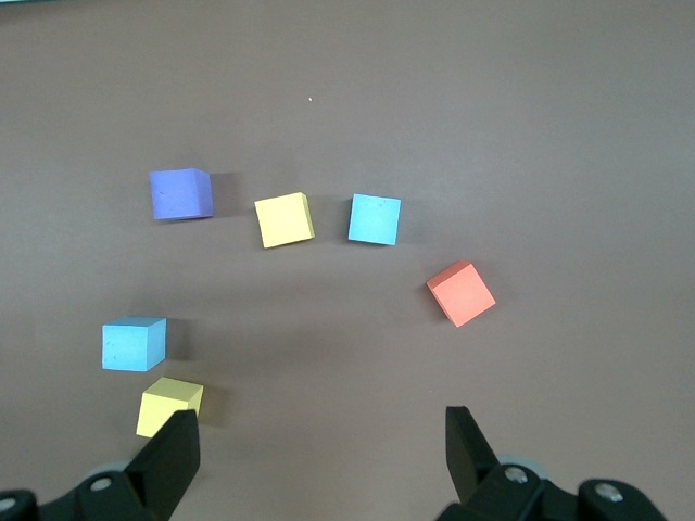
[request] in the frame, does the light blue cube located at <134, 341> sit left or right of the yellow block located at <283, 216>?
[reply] left
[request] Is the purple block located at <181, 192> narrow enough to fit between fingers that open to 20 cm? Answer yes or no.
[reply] yes
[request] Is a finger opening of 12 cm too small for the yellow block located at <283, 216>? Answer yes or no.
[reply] no
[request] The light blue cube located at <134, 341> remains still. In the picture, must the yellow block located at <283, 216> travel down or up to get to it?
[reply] down
